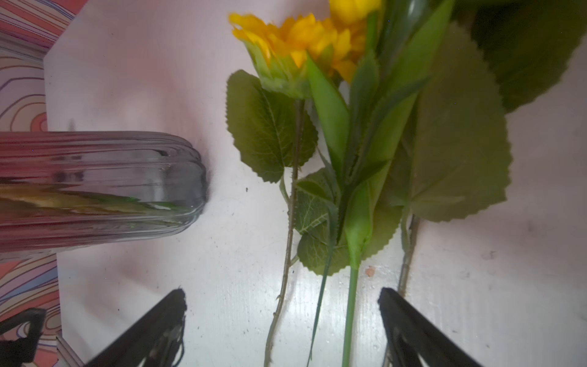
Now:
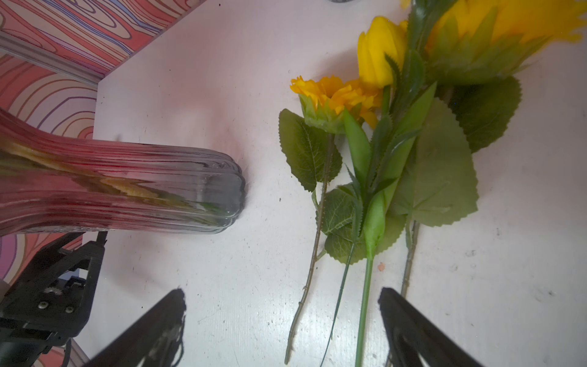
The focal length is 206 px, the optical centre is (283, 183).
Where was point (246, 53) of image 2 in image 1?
out of view
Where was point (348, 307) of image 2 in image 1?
[332, 317]
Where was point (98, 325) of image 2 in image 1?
[81, 328]
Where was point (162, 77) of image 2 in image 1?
[105, 45]
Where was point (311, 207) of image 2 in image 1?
[281, 200]
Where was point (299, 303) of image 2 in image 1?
[274, 313]
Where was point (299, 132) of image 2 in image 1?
[255, 101]
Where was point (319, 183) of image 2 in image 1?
[288, 169]
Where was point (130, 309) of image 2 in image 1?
[108, 311]
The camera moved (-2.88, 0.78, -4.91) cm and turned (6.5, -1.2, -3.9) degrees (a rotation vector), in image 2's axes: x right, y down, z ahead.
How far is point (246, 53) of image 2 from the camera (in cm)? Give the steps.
Same point in image 1: out of view, so can't triangulate
Depth ≈ 30.3 cm
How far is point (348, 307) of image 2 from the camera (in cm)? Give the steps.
Same point in image 1: (332, 317)
Lens distortion: small, but non-square pixels can throw off triangulation
Depth ≈ 19.7 cm
